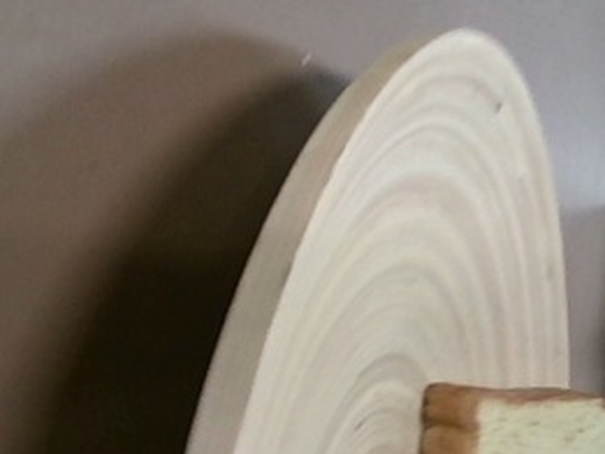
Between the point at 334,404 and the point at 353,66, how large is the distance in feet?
0.346

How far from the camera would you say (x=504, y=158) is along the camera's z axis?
0.859ft

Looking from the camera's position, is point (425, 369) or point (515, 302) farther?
point (515, 302)

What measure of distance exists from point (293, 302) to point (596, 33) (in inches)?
19.86

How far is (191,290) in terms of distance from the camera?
0.635ft

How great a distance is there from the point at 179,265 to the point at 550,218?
0.150 m

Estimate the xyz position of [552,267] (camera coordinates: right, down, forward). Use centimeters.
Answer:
(8.6, 1.4, 30.6)

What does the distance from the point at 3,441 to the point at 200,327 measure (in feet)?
0.191

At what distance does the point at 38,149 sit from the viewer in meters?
0.154

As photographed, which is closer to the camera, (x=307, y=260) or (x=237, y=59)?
(x=307, y=260)

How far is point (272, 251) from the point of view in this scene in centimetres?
14.1

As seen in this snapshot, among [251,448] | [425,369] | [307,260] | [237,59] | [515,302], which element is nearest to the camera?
[251,448]

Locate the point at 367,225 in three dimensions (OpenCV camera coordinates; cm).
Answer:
(1.5, 0.0, 20.4)

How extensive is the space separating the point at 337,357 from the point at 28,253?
2.93 inches

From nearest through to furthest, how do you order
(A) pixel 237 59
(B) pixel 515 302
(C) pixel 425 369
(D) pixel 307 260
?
(D) pixel 307 260, (A) pixel 237 59, (C) pixel 425 369, (B) pixel 515 302

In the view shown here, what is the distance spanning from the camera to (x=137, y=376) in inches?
7.00

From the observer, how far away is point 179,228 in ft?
0.622

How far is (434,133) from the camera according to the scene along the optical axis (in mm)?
224

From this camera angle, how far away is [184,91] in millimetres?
190

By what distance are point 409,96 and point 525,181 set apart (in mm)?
91

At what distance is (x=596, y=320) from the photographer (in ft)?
2.175

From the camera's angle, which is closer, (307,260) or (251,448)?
(251,448)

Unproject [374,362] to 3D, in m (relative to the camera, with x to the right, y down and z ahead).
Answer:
(0.018, 0.034, 0.219)
